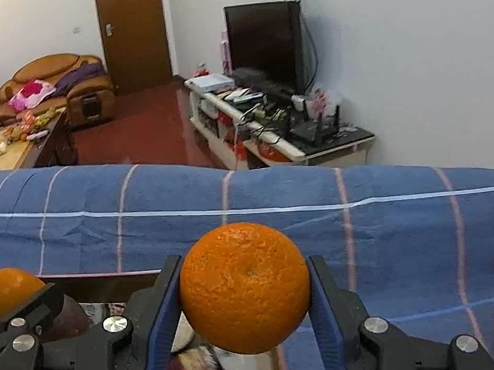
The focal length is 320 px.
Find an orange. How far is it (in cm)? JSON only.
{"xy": [245, 283], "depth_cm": 9.3}
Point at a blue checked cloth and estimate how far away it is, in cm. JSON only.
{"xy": [427, 243], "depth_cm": 20.5}
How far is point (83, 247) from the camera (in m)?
0.248
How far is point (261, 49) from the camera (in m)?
1.616
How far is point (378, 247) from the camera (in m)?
0.212
